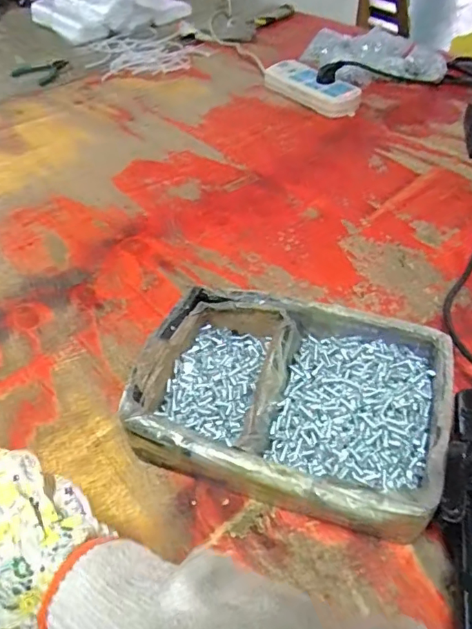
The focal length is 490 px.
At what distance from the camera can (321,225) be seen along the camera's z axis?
63.5 centimetres

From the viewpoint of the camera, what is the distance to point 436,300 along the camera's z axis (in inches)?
21.47

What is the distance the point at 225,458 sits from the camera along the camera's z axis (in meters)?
0.371

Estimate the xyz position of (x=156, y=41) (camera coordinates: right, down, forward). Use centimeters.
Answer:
(-17.8, -61.6, 110.4)

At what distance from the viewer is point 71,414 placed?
46.2 cm

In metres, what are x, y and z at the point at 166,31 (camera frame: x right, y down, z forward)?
(-0.163, -0.667, 1.152)

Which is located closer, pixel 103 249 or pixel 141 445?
pixel 141 445

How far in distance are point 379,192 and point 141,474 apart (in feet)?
1.607

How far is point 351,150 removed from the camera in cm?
75.4

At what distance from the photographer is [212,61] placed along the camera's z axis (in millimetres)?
1039

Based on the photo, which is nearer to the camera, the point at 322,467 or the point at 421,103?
the point at 322,467

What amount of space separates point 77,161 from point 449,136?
23.29 inches

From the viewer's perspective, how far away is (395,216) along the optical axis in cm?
64.0

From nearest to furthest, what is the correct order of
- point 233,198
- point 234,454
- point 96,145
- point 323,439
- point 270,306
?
point 234,454
point 323,439
point 270,306
point 233,198
point 96,145

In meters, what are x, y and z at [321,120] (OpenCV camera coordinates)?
(0.145, -0.328, 0.827)

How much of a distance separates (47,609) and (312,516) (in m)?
0.241

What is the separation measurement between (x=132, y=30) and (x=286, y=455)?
1111mm

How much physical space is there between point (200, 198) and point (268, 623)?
23.39 inches

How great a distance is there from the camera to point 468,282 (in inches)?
21.75

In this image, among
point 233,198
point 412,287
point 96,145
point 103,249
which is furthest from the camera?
point 96,145

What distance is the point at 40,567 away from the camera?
0.206m

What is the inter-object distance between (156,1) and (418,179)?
2.876ft

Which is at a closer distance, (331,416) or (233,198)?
(331,416)
